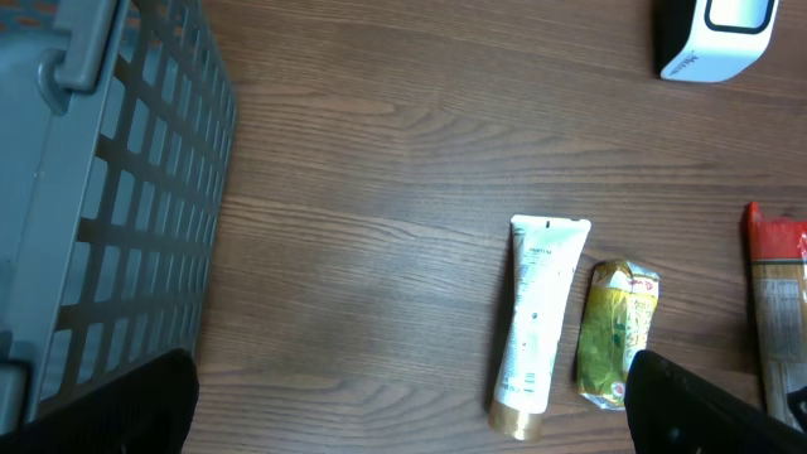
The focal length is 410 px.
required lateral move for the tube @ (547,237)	Right.
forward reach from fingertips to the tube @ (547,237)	0.285m.
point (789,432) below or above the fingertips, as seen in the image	Below.
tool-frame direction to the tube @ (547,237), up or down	Down.
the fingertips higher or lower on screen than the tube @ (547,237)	Lower.
